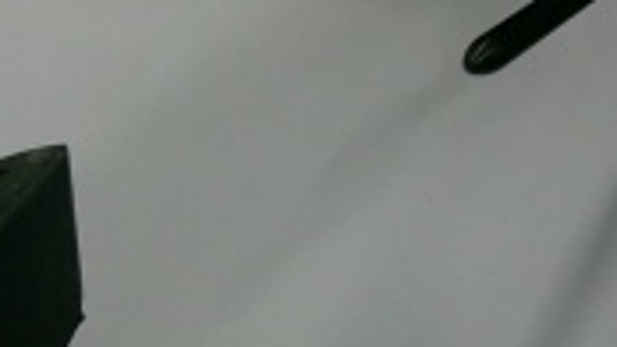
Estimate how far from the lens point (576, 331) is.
Approximately 19 cm.
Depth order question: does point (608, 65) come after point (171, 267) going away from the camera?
Yes.
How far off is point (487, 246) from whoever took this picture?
Approximately 21 cm.
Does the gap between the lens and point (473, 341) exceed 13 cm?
Yes.
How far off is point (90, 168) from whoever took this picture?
Approximately 23 cm.
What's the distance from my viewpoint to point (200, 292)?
Approximately 20 cm.
